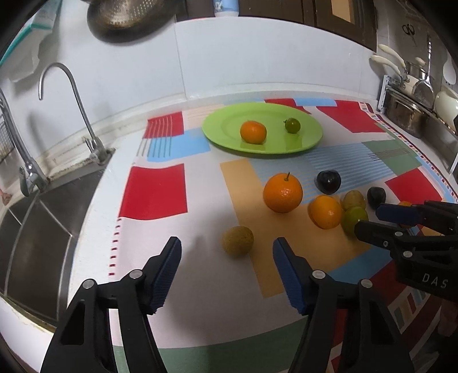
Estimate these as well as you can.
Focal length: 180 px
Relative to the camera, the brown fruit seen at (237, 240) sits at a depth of 5 inches.
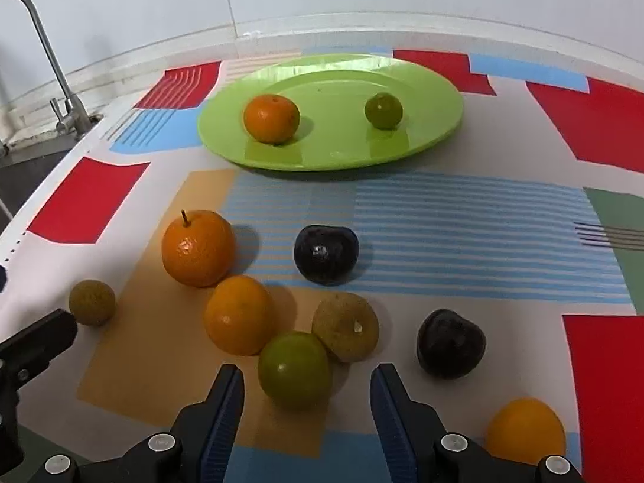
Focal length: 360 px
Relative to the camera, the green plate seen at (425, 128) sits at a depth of 9 inches.
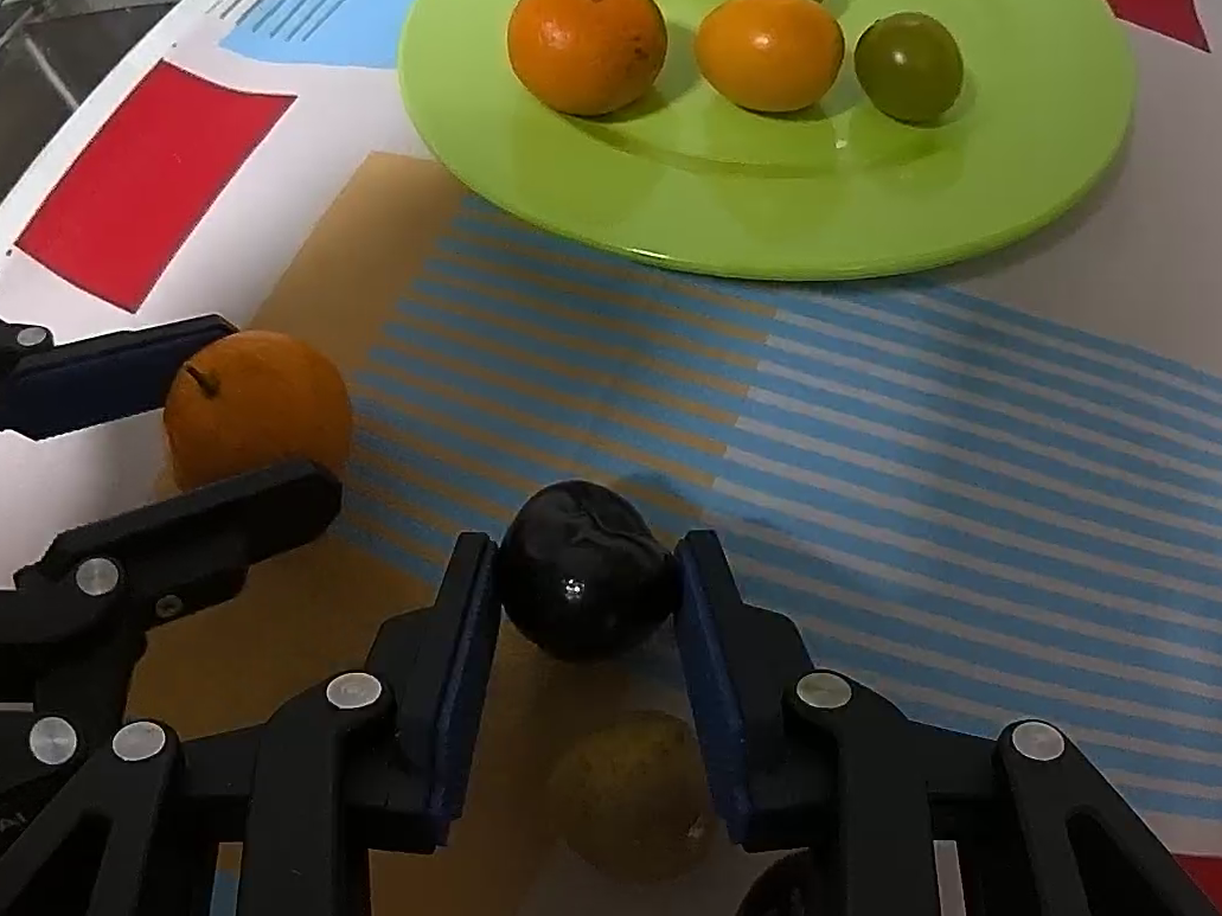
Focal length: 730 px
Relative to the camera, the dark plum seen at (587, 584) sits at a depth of 4 inches.
